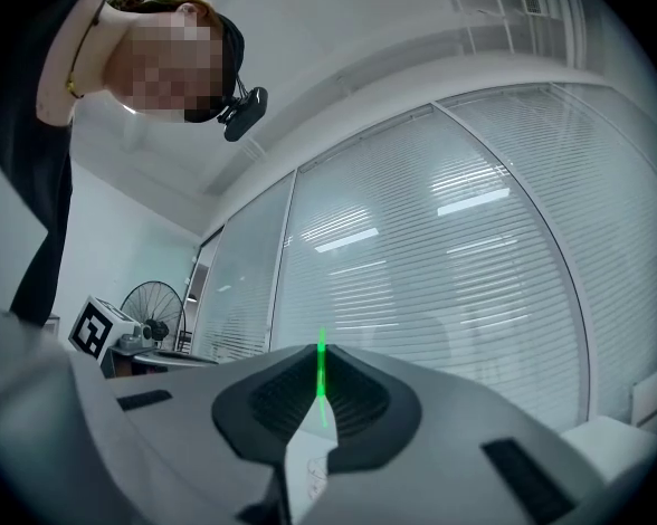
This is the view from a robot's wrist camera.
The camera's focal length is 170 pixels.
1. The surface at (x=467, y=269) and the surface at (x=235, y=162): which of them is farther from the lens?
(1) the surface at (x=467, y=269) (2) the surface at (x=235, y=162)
2
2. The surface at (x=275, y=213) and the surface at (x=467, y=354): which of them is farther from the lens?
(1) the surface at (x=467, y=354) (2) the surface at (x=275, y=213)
2
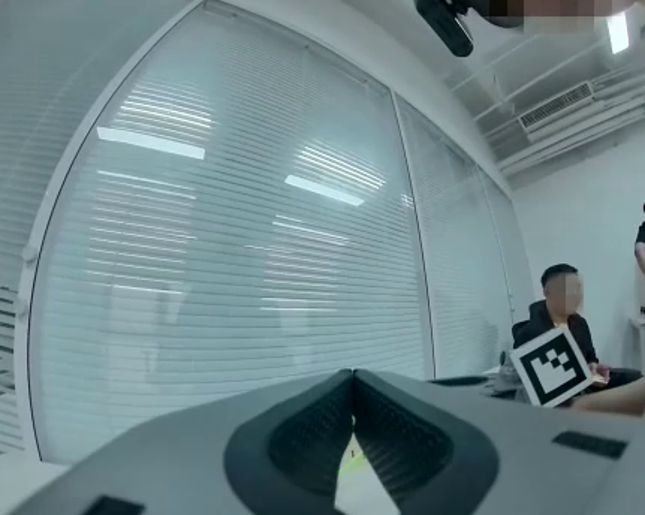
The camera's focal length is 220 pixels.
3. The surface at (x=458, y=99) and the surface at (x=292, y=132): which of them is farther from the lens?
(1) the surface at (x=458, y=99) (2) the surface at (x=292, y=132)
1
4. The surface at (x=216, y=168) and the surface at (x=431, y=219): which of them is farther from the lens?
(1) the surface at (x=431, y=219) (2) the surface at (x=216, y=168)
1
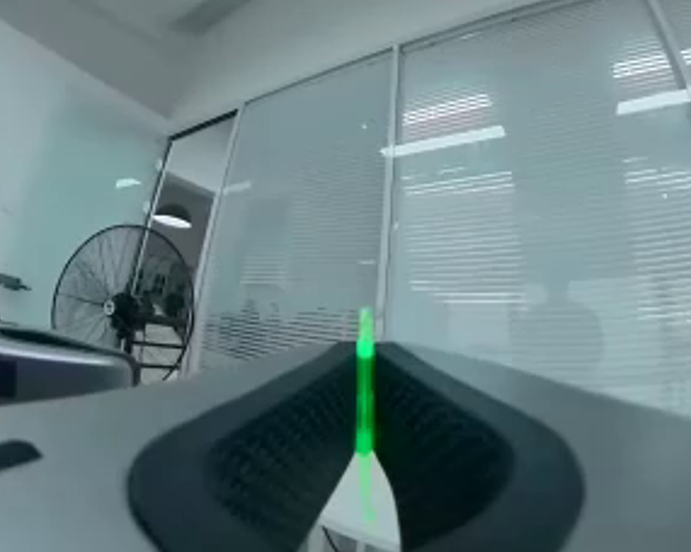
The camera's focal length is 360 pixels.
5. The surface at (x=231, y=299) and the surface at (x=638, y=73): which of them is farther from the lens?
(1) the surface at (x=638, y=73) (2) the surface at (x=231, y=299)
2
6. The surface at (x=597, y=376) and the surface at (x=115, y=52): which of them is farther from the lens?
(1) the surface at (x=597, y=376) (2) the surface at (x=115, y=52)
2
